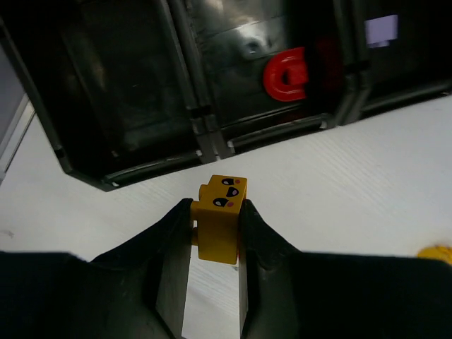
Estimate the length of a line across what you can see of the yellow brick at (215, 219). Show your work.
Physical size ≈ 4.5 cm
Edges: (210, 261), (221, 175)
Size in the image = √((221 − 210)² + (261 − 175)²) = 87 px
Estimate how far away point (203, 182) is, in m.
0.31
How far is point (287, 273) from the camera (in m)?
0.04
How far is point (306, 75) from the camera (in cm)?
25.4
